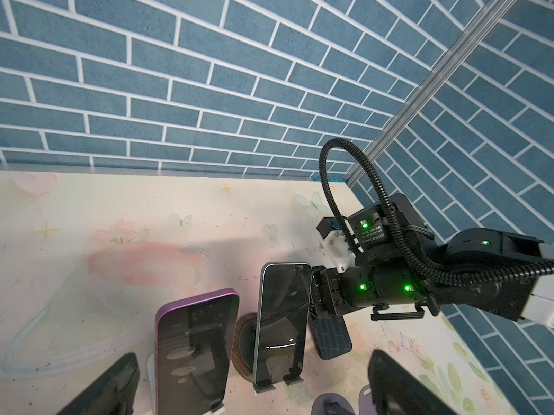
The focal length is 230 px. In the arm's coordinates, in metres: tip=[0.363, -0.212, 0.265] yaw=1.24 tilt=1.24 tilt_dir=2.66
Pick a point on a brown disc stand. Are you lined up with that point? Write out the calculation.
Brown disc stand: pixel (241, 345)
Where the gripper would land if lowered vertically: (178, 407)
Gap right in the image ~ 0.084 m
Gap up in the image ~ 0.075 m
Image right, in the arm's axes = (cos(yaw), sin(yaw)) = (cos(1.24), sin(1.24)) = (0.325, 0.946)
Image up, in the arm's axes = (-sin(yaw), cos(yaw)) = (-0.946, 0.325)
Move = gap right * image right + gap up * image up = 0.084 * (0.325, 0.946) + 0.075 * (-0.946, 0.325) = (-0.044, 0.104) m
Goal = tip + move = (0.363, -0.212) + (-0.044, 0.104) = (0.319, -0.108) m
Distance to move = sqrt((-0.044)**2 + 0.104**2) = 0.113 m
Lined up (within 0.02 m)? 0.113 >= 0.02, so no
